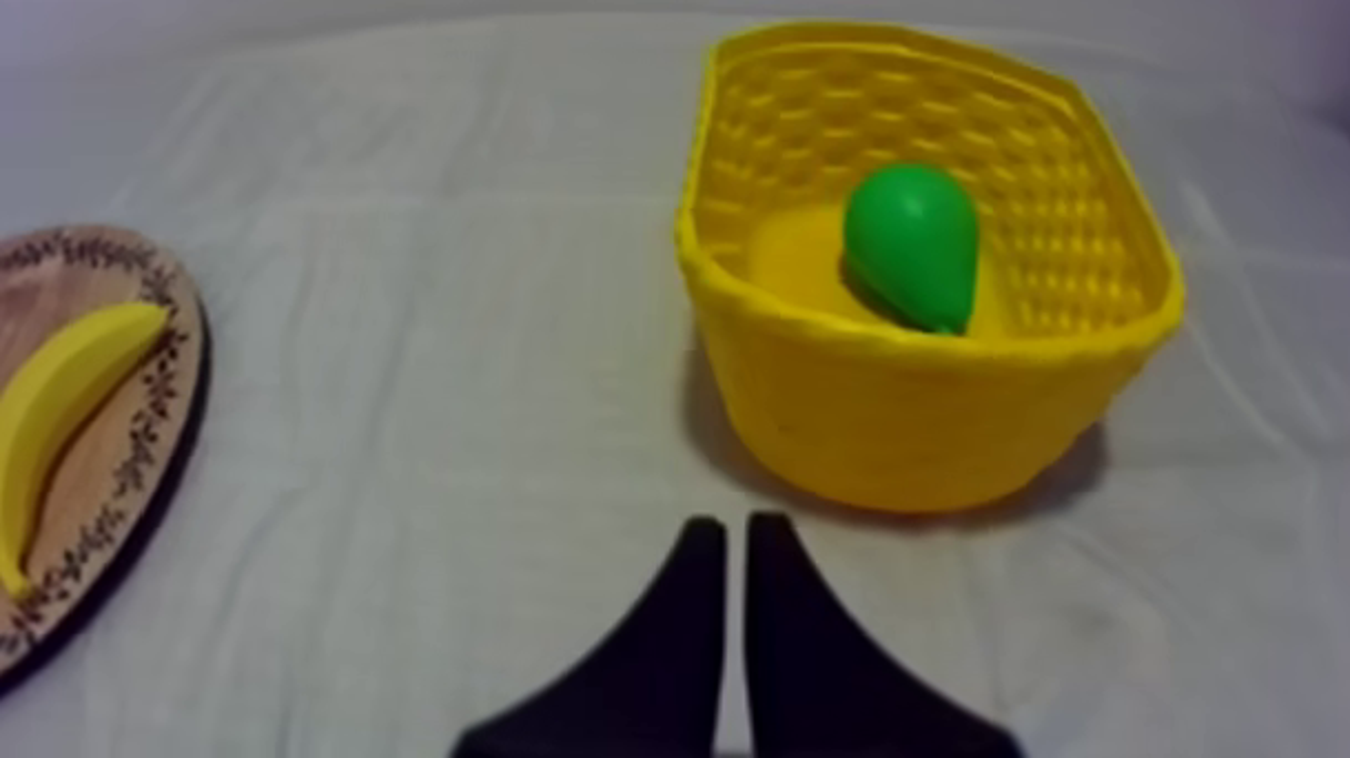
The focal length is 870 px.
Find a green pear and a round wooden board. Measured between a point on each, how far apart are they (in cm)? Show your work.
Green pear: pixel (912, 218), depth ≈ 38.0 cm
Round wooden board: pixel (80, 267), depth ≈ 34.7 cm
Offset across the image ≈ 42.8 cm
Depth offset = 38.0 - 34.7 = 3.3 cm
Total distance = √(offset across the image² + depth offset²) = √(42.8² + 3.3²) = 42.9 cm
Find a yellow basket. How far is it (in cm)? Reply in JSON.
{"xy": [907, 420], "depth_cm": 27.6}
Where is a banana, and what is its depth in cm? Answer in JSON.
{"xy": [89, 353], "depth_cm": 28.5}
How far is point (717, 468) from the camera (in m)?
0.331
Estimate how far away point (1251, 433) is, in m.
0.387
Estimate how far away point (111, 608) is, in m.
0.238
